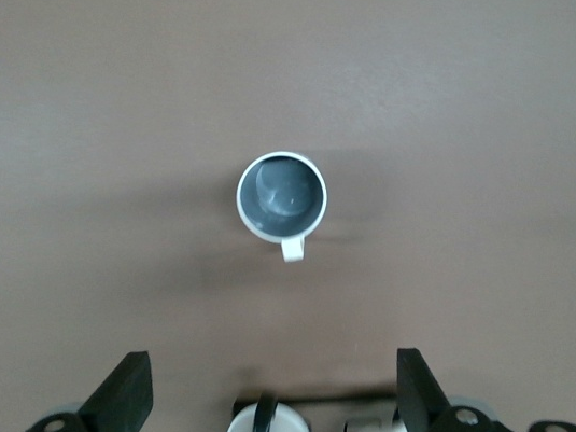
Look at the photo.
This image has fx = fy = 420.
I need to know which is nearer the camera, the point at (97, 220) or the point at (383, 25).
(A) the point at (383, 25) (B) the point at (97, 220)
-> A
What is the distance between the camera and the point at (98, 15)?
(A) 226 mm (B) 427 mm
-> B
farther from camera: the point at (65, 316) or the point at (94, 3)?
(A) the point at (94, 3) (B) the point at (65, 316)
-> B
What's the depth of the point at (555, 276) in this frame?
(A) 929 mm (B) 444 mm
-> B
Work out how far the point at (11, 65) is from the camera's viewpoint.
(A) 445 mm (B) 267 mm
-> A
